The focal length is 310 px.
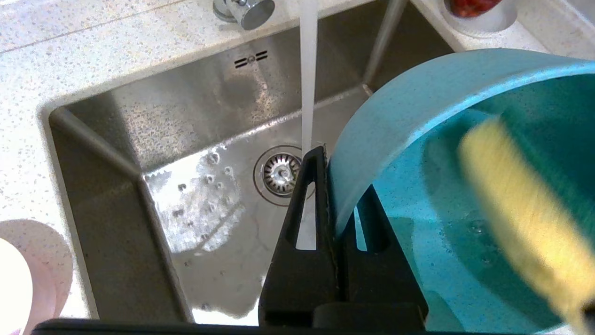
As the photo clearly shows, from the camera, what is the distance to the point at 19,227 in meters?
0.291

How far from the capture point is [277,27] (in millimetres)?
413

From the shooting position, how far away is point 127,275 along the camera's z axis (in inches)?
13.99

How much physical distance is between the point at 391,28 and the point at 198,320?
0.556 meters

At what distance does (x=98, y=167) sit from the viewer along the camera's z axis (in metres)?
0.405

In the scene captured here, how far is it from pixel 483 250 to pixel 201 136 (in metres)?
0.463

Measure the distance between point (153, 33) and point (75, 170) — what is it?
194mm

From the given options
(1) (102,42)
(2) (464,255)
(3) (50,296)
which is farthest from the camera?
(1) (102,42)

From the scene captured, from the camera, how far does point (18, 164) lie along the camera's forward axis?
1.041 ft

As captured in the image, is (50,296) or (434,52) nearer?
(50,296)

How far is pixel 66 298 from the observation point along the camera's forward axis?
0.267 m

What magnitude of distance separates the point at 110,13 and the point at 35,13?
89 millimetres

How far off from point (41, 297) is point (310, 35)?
0.945ft

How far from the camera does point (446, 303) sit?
161 mm

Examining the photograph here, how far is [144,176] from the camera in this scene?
21.21 inches

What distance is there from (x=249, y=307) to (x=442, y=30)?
49.8cm

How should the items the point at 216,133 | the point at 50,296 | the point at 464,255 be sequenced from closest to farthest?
the point at 464,255, the point at 50,296, the point at 216,133

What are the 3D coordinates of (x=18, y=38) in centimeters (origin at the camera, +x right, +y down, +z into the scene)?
(-34.0, -15.7, 37.4)

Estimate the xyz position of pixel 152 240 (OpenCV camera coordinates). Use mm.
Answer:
(-226, 114, 474)

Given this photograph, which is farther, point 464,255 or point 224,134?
point 224,134

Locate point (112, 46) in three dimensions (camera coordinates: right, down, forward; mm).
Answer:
(-231, -151, 383)

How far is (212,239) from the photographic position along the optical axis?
1.679ft

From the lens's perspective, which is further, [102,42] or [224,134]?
[224,134]
